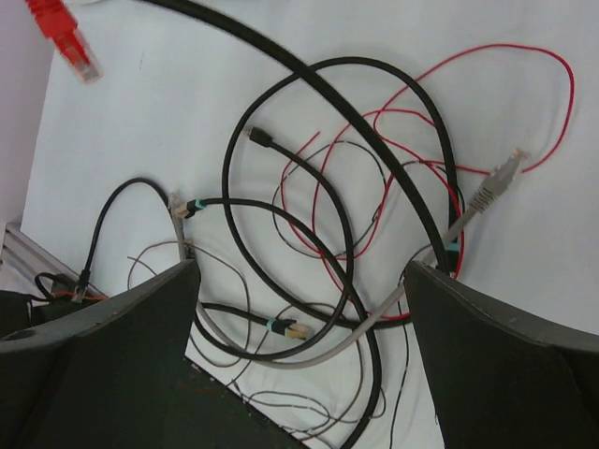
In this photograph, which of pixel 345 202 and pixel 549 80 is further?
pixel 345 202

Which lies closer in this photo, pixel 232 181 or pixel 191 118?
pixel 232 181

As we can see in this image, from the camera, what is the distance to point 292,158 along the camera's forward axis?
33.4 centimetres

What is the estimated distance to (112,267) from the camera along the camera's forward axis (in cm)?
48.6

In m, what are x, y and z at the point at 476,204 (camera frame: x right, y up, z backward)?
(0.121, 0.016, -0.254)

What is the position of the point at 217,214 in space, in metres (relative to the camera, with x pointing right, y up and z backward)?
(-0.091, 0.013, -0.390)

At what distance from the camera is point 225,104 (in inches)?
15.30

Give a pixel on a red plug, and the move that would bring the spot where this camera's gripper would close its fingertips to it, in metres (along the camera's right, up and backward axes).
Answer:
(64, 42), offset (-0.102, 0.096, -0.006)

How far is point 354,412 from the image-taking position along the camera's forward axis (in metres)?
0.303

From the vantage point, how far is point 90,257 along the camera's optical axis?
50.7 centimetres

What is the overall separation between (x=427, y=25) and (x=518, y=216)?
161 millimetres

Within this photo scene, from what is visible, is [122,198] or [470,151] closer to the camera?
[470,151]

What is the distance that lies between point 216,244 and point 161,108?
0.191 m

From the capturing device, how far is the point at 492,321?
0.274 feet

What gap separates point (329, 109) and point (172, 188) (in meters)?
0.213

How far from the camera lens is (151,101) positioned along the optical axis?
455 mm

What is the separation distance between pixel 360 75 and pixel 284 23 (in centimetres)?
10.5

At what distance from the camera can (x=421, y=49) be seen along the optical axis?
0.928ft
